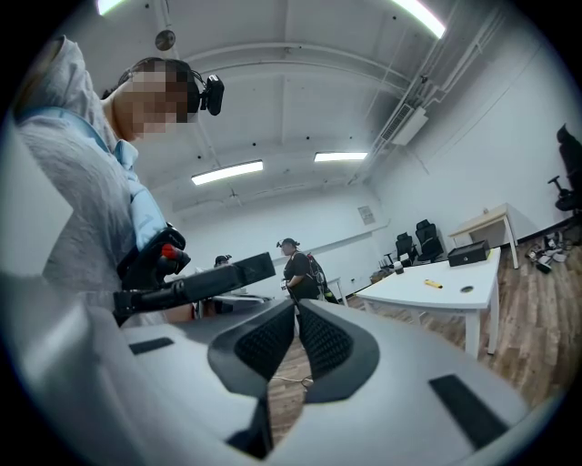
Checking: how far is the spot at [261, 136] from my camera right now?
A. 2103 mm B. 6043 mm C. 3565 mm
A
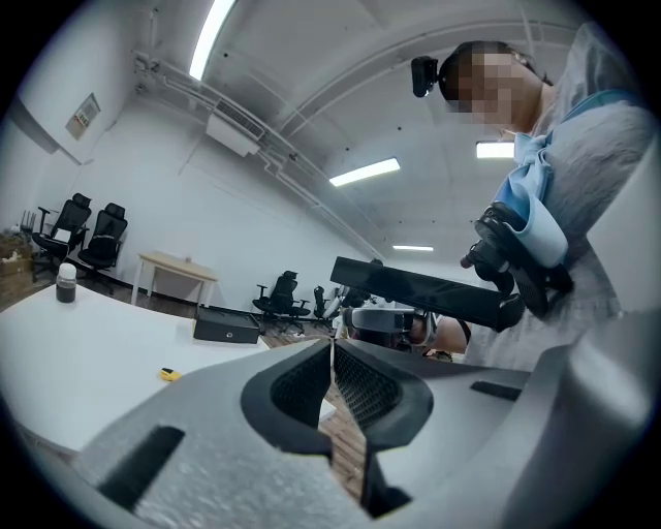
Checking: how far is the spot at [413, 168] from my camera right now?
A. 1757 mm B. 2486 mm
B
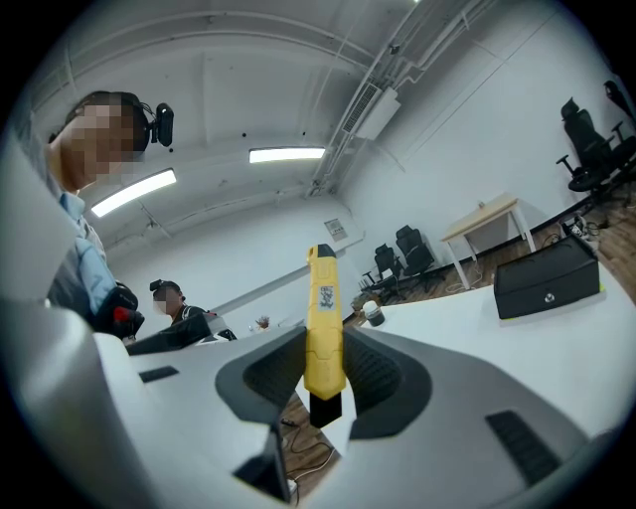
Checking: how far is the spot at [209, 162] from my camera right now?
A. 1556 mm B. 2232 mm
A
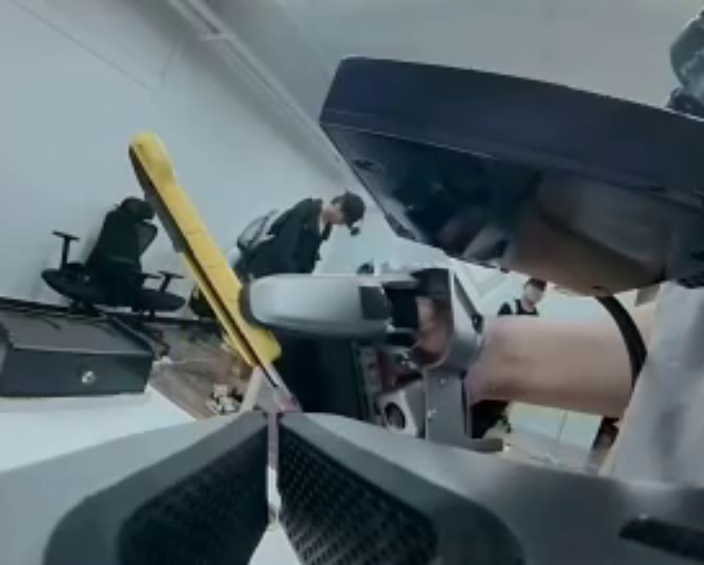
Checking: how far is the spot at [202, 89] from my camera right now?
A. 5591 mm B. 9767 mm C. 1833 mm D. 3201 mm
D
